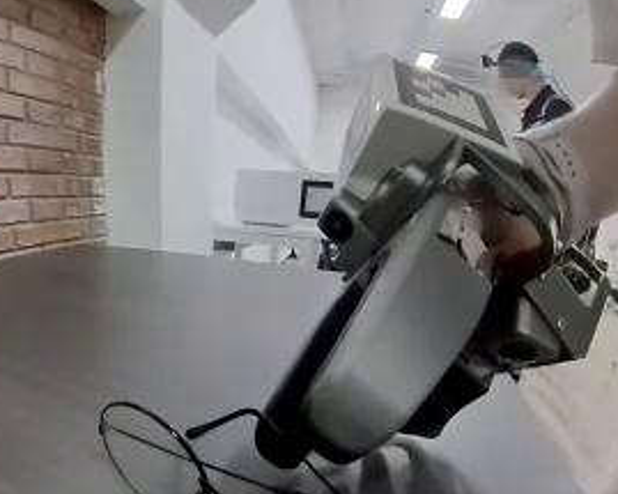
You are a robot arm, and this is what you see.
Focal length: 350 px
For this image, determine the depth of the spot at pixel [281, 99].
264.2 centimetres
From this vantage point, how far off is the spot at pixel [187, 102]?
104.4 centimetres
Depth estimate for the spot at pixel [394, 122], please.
14.2 centimetres
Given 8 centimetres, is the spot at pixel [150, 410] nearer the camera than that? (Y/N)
N
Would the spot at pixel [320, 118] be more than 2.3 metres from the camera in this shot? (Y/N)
Y
